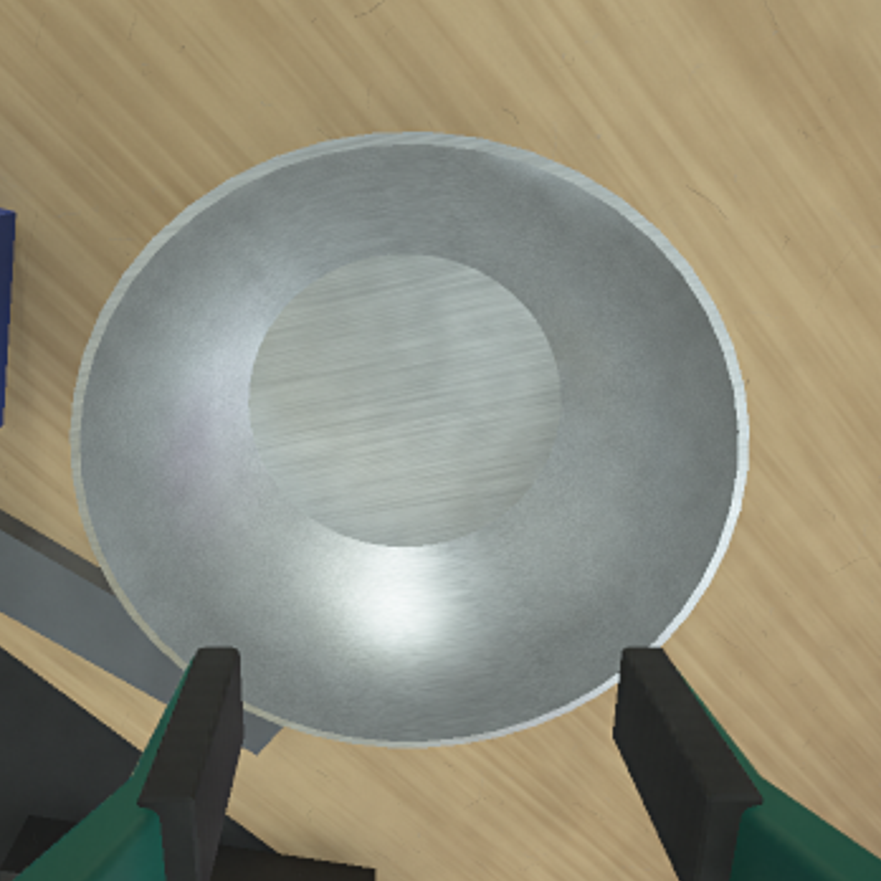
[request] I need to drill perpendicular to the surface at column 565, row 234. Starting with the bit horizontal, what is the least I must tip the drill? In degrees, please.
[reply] 31
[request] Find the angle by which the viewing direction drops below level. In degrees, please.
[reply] 67
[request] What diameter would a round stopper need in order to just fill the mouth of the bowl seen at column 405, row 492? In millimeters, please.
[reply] 150
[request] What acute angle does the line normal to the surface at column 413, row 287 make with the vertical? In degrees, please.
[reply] 0
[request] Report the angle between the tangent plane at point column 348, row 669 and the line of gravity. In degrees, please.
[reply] 22
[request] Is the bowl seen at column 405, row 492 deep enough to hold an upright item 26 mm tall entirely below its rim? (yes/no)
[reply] Yes
